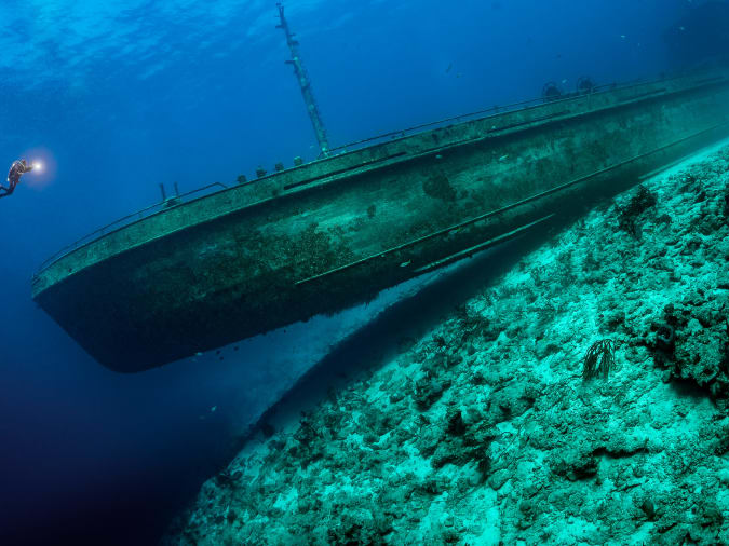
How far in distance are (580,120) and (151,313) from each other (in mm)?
10134

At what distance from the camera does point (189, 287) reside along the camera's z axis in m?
7.07

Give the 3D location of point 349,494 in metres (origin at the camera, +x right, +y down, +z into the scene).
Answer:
(-0.16, 2.74, 4.62)

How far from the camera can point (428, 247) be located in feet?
23.8

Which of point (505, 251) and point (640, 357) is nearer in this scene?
point (640, 357)

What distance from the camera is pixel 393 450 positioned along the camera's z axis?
15.6ft

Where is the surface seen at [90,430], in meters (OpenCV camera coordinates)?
(-12.15, 7.05, 17.93)

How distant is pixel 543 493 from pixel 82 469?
55.3ft

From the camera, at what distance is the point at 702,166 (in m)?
6.18

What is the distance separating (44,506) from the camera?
12174 mm

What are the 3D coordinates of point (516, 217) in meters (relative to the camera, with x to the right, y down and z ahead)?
(3.32, -1.20, 7.74)

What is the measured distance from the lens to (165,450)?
12.8 metres

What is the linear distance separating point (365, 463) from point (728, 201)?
18.7 ft

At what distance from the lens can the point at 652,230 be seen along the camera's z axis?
4.98m

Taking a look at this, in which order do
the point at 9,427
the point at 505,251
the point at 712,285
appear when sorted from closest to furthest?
the point at 712,285
the point at 505,251
the point at 9,427

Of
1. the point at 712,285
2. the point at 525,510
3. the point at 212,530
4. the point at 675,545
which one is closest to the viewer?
the point at 675,545

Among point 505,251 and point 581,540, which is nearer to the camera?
point 581,540

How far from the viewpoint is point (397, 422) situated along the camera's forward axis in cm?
520

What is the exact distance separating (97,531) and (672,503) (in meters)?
11.7

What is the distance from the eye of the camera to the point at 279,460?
675 centimetres

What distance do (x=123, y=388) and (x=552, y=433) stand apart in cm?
2338

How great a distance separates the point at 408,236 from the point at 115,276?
545cm

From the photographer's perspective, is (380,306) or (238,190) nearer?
(238,190)
